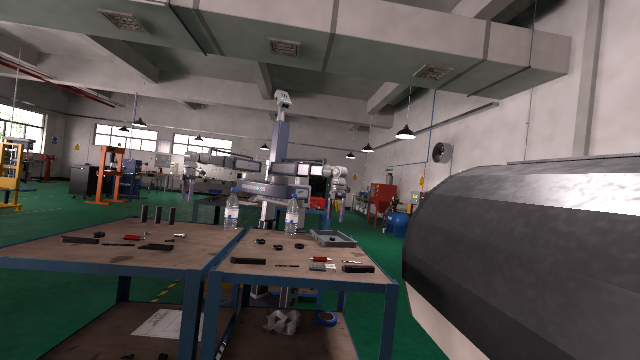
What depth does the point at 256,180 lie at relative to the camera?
6.185 feet

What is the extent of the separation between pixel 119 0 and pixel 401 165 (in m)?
7.353

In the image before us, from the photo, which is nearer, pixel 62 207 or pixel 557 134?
pixel 557 134

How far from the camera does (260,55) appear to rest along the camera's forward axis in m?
3.655

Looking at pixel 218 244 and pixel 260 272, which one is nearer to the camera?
pixel 260 272

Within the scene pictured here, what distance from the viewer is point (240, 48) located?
11.531 ft

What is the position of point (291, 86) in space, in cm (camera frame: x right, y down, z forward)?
(-99.4, -326.0, 851.1)

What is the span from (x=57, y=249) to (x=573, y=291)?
1.317m

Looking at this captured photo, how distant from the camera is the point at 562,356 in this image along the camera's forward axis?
0.450 m

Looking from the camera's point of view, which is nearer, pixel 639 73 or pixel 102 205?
pixel 639 73

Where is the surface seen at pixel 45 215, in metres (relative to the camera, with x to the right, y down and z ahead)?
(-5.418, 0.701, 4.818)

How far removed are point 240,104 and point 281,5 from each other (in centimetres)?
627.4

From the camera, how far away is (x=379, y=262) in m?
4.216

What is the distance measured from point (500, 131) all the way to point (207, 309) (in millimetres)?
5058

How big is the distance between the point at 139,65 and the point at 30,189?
493.5 centimetres

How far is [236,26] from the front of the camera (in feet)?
9.821

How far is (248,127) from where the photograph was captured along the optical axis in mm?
11773

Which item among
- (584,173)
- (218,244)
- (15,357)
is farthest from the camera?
(15,357)

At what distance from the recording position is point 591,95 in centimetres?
289.5

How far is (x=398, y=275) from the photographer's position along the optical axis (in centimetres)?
368.0

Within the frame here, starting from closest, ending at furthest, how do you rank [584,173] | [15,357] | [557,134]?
[584,173] → [15,357] → [557,134]

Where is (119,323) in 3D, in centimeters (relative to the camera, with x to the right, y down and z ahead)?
(-90.5, 64.8, 110.2)

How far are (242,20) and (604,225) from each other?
341.7 centimetres
